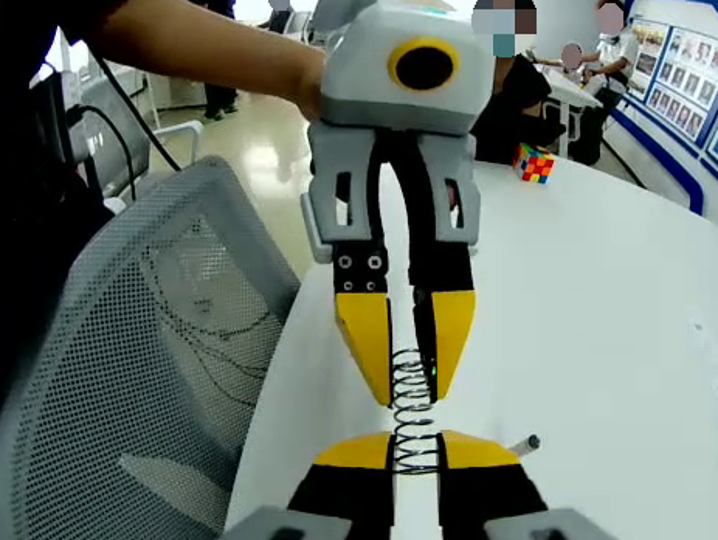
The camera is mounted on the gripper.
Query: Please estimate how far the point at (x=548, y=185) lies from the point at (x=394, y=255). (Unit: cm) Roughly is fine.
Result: 38 centimeters
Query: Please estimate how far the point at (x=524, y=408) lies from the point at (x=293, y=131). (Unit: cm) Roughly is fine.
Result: 263 centimeters
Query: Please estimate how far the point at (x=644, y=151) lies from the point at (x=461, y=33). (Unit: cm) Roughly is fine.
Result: 371 centimeters
